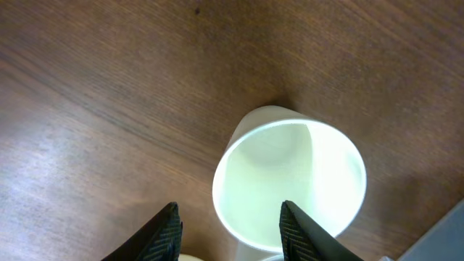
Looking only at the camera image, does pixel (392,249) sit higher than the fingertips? No.
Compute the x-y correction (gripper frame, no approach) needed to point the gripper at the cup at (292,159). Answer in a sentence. You'd move 2.0 inches to the right and 1.4 inches down.
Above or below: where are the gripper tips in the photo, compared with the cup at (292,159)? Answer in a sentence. The gripper tips appear below the cup at (292,159) in the photo.
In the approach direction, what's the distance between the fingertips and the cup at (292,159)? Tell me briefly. 3.7 inches forward.
